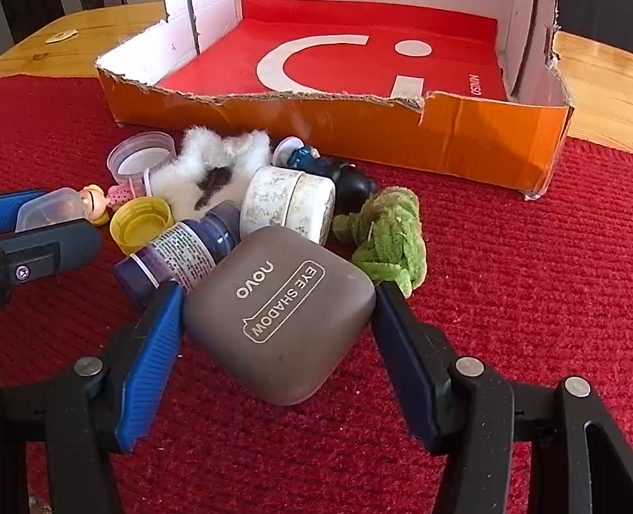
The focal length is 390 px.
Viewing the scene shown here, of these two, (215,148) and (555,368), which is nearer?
(555,368)

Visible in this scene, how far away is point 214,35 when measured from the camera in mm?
313

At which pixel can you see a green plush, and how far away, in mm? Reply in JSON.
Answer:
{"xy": [386, 238], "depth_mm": 138}

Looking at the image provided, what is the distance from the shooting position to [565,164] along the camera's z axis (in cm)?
20.2

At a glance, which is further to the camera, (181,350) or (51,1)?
(51,1)

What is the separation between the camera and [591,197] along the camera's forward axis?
0.184m

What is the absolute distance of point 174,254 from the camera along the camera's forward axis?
0.450 feet

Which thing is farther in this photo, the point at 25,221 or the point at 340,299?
the point at 25,221

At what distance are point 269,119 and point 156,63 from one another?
5.78 inches

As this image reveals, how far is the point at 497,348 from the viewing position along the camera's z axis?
0.453 ft

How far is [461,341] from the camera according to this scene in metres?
0.141

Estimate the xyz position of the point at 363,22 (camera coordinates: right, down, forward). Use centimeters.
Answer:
(4.9, -21.6, 31.7)

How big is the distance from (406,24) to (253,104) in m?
0.229

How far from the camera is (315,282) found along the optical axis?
0.371 feet

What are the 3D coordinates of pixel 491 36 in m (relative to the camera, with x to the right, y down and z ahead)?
(0.166, -0.190, 0.288)

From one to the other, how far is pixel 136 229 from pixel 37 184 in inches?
3.97

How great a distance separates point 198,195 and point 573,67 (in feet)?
1.255

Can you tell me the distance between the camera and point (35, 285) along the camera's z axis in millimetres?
155

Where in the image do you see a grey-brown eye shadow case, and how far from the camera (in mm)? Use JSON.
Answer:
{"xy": [285, 310], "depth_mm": 108}
